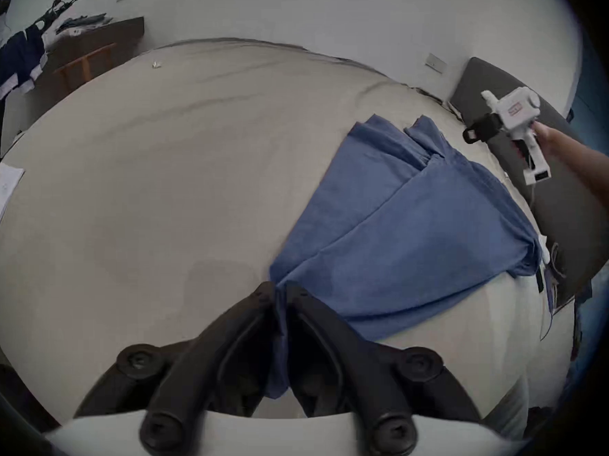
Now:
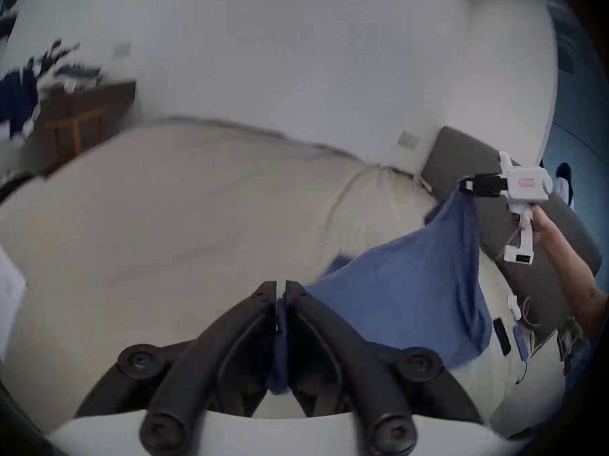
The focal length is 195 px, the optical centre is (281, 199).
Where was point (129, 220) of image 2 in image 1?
[141, 97]
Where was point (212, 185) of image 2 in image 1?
[232, 70]
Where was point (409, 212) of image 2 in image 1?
[441, 122]
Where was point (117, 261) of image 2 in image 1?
[123, 125]
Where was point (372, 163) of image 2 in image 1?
[399, 81]
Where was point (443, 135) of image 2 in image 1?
[472, 66]
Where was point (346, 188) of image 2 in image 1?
[375, 87]
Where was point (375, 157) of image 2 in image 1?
[402, 77]
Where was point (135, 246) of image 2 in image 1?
[144, 111]
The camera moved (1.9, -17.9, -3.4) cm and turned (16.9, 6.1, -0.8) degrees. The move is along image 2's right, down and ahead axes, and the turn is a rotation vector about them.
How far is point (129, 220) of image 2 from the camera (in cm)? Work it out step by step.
In image 1: (141, 97)
Lens distortion: too large to triangulate
Depth by eye ≈ 36.8 cm
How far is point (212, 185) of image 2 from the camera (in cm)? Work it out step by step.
In image 1: (232, 70)
Lens distortion: too large to triangulate
Depth by eye ≈ 56.7 cm
